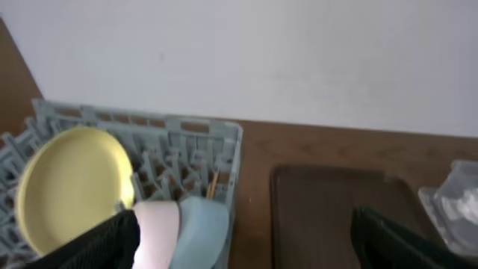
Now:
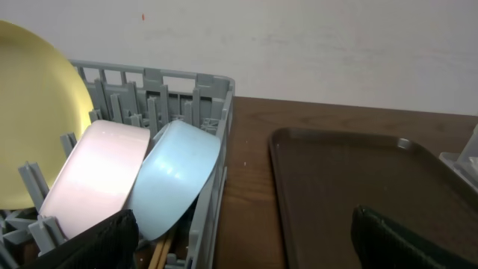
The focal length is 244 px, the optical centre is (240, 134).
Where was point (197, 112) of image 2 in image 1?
[211, 152]
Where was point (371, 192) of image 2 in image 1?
hidden
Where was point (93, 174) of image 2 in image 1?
[146, 256]
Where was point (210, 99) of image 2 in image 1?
[222, 139]
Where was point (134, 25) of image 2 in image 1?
[153, 64]
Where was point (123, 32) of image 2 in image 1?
[144, 70]
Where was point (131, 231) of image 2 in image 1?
on the gripper
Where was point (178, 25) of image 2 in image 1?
[192, 64]
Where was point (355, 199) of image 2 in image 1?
[336, 238]
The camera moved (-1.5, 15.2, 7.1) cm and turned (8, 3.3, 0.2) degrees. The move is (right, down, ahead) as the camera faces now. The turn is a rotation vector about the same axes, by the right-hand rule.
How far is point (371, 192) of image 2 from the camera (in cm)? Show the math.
Match in image 1: hidden, so can't triangulate
Depth ≈ 35.4 cm
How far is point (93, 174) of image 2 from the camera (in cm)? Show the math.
Match in image 1: (146, 256)
Lens distortion: small
With the camera's turn undone = (146, 256) rotated by (-8, -3.3, -0.2) degrees = (121, 307)
Shift in y = 307 - 174 = 133 px
Pixels from centre = 307 - 134 = 173 px
Depth = (focal length × move down - pixels from centre × move ahead) / shift = (244 × 15.2 - 173 × 7.1) / 133 = (3708.8 - 1228.3) / 133 = 2480.5 / 133 = 18.7 cm
